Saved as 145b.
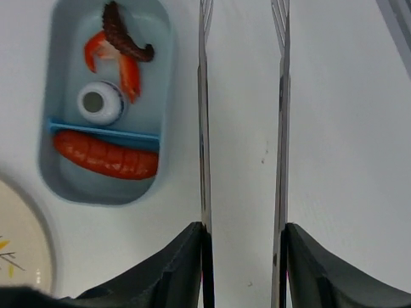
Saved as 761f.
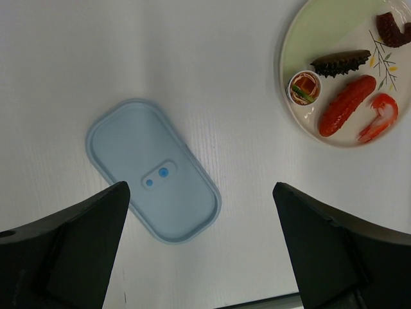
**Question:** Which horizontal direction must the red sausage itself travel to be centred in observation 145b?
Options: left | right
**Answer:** right

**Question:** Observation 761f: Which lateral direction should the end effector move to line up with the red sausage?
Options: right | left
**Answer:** right

